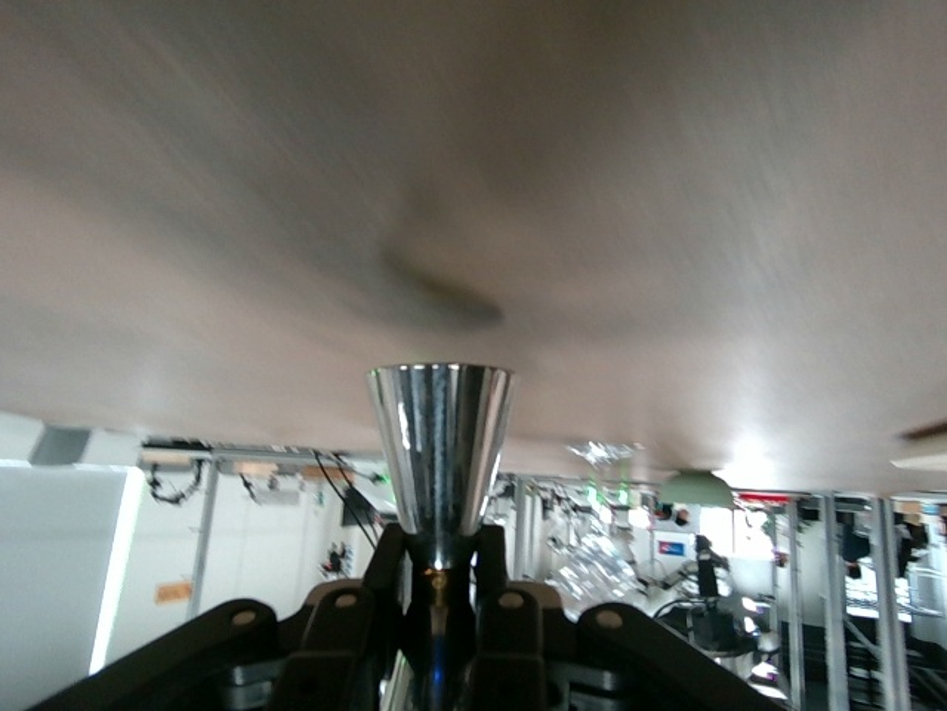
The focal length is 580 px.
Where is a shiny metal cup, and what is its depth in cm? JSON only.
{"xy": [441, 414], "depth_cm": 12.8}
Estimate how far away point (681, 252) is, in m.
0.103
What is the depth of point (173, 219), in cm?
10.2
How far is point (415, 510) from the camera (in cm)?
13.4
